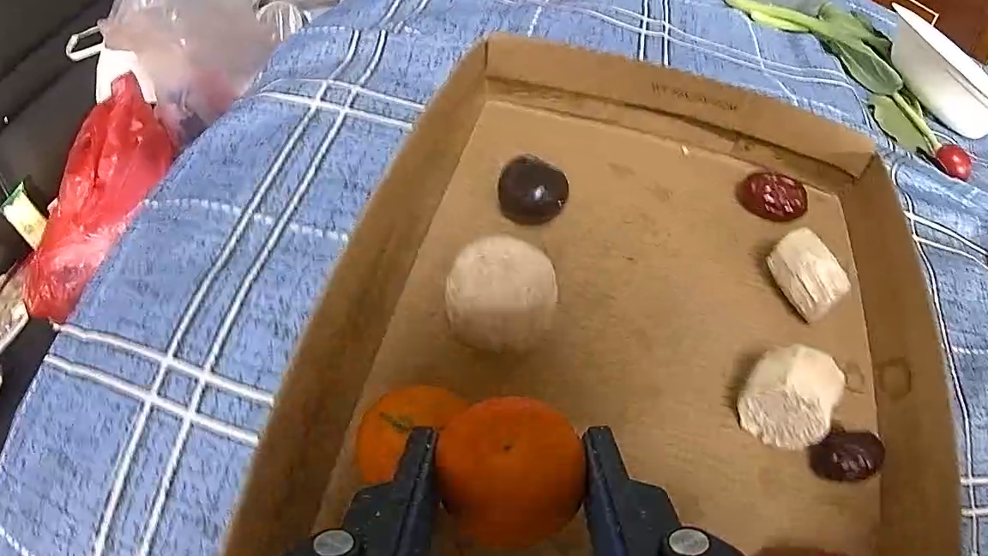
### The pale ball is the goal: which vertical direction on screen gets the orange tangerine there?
up

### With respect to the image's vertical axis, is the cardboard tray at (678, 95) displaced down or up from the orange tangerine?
up

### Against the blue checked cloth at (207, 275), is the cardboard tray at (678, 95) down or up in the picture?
up

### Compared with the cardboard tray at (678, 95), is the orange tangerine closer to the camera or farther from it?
closer

